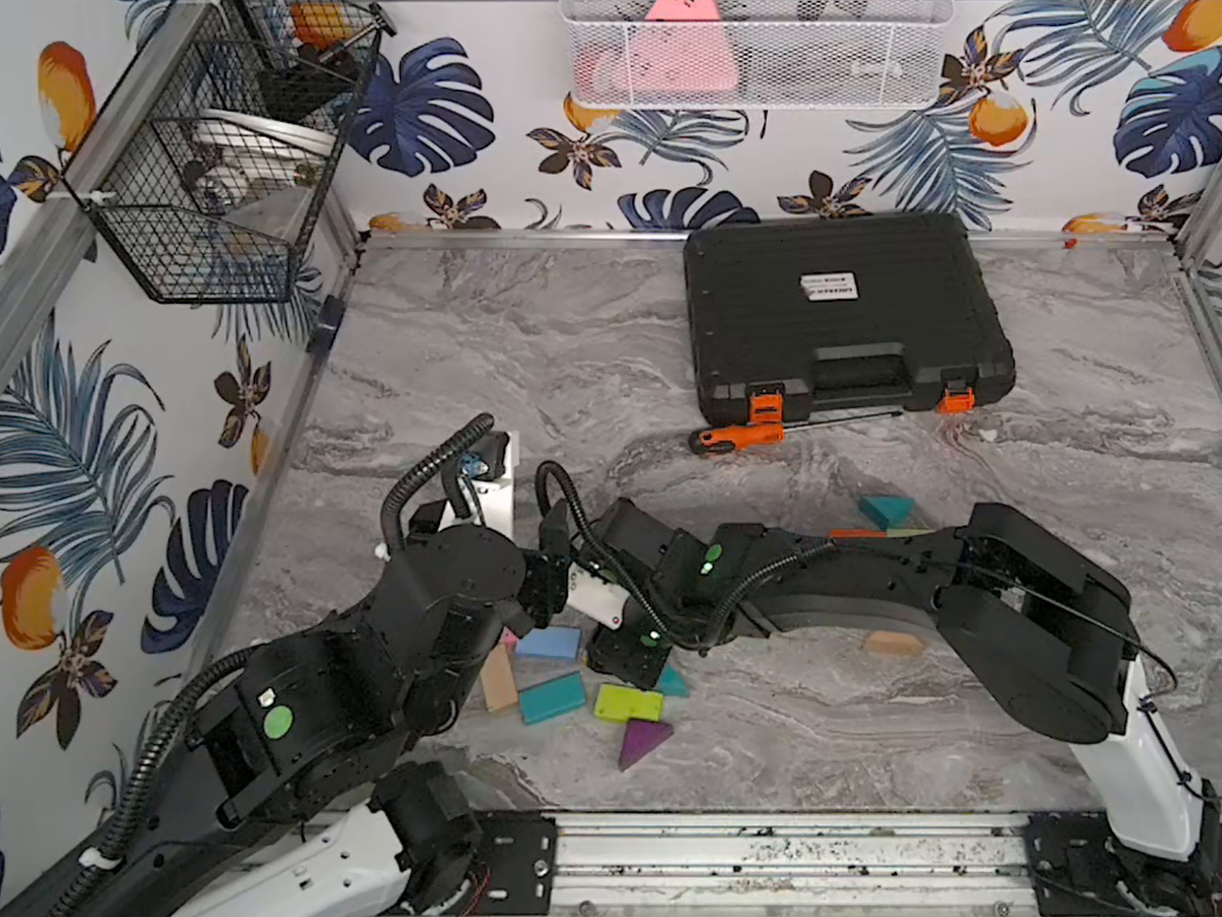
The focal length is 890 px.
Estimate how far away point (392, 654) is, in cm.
47.9
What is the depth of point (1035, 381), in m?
1.095
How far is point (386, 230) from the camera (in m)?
1.289
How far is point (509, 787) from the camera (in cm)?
80.7
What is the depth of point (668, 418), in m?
1.060
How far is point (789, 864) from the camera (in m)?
0.770
